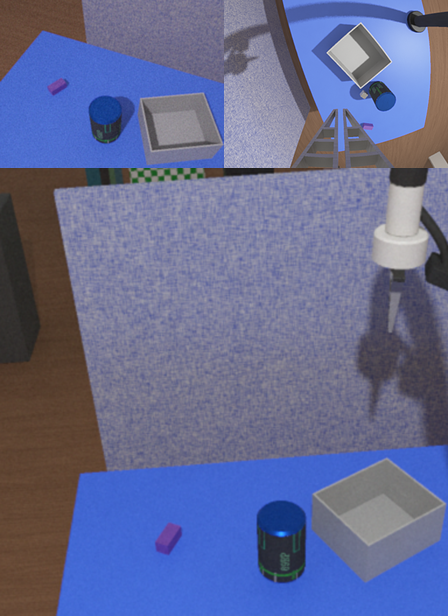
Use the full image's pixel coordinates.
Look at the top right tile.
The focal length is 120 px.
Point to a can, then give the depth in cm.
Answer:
[382, 96], 35.3 cm

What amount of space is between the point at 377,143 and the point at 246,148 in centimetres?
154.6

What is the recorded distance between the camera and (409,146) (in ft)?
4.879

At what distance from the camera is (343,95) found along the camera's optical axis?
47.8 centimetres

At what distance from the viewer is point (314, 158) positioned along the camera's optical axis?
0.162 feet

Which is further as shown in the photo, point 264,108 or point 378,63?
point 264,108

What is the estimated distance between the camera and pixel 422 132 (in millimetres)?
1376

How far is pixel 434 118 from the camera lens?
128.3 centimetres

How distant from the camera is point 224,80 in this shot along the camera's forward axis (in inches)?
12.95

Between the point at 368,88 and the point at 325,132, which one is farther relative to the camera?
the point at 368,88

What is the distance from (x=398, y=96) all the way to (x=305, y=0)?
541 mm

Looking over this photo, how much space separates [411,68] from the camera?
0.424 metres

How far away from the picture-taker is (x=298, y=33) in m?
0.391

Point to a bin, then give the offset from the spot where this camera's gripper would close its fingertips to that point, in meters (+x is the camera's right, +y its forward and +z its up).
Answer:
(360,55), offset (0.083, 0.319, 0.124)

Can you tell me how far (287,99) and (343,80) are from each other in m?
0.546

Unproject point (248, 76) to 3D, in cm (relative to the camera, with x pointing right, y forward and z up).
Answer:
(-43.7, 47.8, 3.8)

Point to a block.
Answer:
[363, 94]

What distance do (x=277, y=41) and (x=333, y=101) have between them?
69.6 cm

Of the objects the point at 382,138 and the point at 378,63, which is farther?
the point at 382,138

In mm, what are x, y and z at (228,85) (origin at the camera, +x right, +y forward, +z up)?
(-442, 348, -7)
